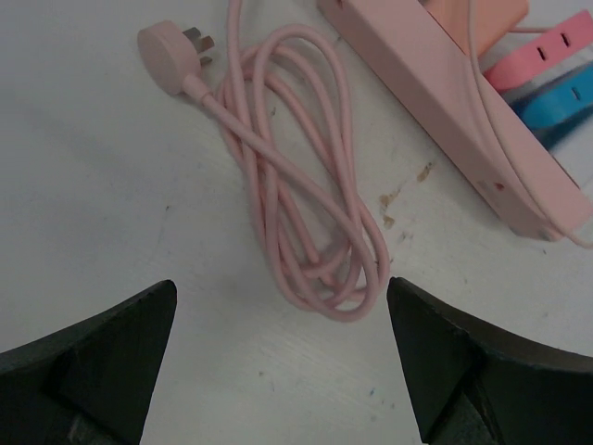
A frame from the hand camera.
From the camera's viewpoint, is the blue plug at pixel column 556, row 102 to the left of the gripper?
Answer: no
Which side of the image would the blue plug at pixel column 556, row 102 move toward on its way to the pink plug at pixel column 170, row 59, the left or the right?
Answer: left
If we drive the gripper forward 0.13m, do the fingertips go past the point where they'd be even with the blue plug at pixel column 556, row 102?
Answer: yes
